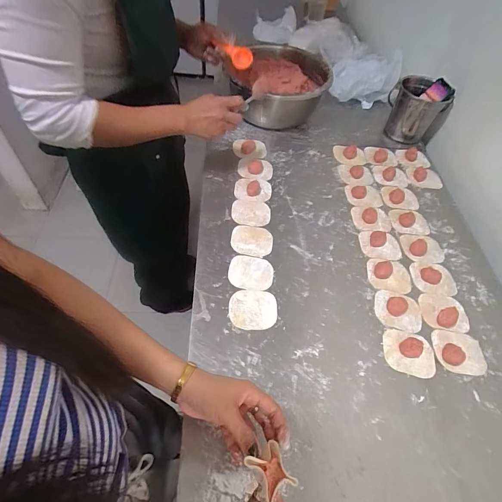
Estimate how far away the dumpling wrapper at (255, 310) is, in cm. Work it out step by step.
Opposite edges: (228, 310), (277, 310)
Real size ≈ 8.7 cm
Apparent size = 277 - 228 = 49 px
Focal length ≈ 320 px
Distance = focal length · real size / apparent size = 320 · 8.7 / 49 = 56.8 cm
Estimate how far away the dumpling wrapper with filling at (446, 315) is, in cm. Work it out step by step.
Opposite edges: (420, 309), (468, 317)
Real size ≈ 9.0 cm
Apparent size = √((468 - 420)² + (317 - 309)²) = 49 px
Distance = focal length · real size / apparent size = 320 · 9.0 / 49 = 58.8 cm
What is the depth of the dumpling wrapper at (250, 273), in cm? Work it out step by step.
Opposite edges: (227, 273), (273, 273)
Real size ≈ 8.8 cm
Apparent size = 273 - 227 = 46 px
Distance = focal length · real size / apparent size = 320 · 8.8 / 46 = 61.2 cm
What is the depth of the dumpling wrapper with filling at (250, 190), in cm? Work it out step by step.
Opposite edges: (234, 188), (271, 191)
Real size ≈ 8.9 cm
Apparent size = √((271 - 234)² + (191 - 188)²) = 37 px
Distance = focal length · real size / apparent size = 320 · 8.9 / 37 = 77.0 cm
